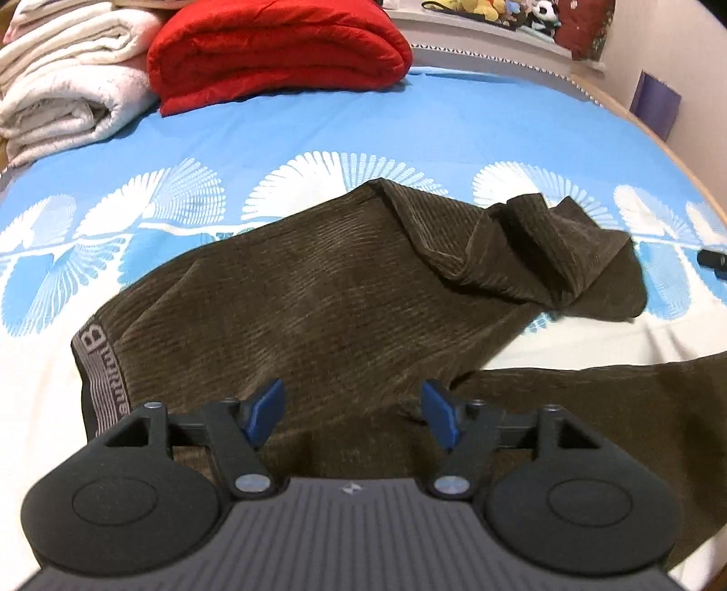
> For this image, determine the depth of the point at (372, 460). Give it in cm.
21.7 cm
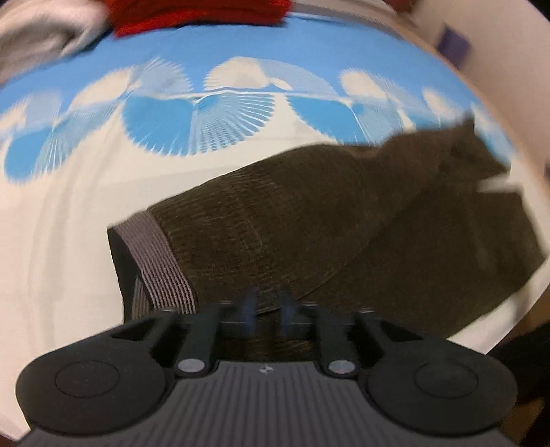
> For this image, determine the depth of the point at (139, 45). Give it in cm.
47.6 cm
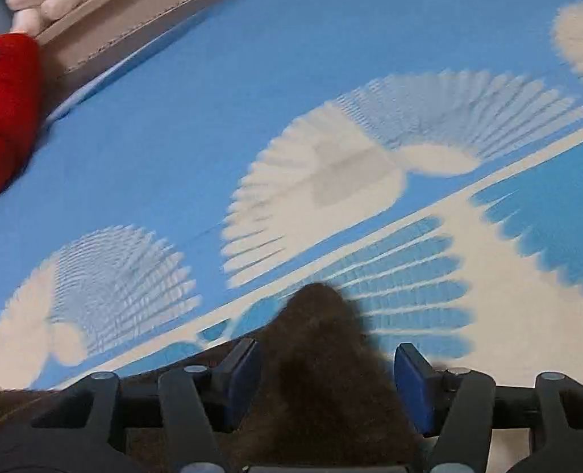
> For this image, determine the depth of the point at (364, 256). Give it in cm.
22.0 cm
